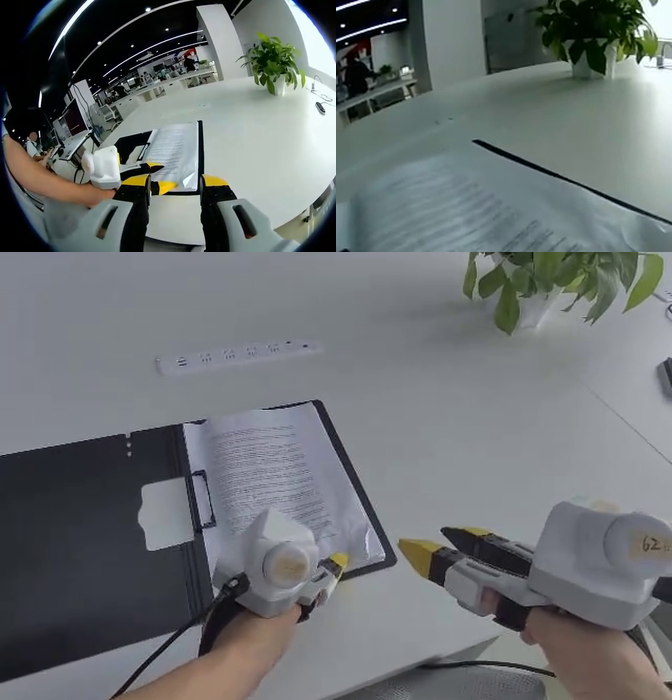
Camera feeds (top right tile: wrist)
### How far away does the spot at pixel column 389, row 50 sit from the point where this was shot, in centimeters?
592.7 centimeters

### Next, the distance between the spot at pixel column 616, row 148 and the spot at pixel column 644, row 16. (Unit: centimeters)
58.3 centimeters

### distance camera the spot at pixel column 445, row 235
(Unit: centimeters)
16.5 centimeters

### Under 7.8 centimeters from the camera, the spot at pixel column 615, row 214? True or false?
false

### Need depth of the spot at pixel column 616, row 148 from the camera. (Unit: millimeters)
262 millimeters

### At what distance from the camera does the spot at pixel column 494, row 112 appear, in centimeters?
50.0 centimeters

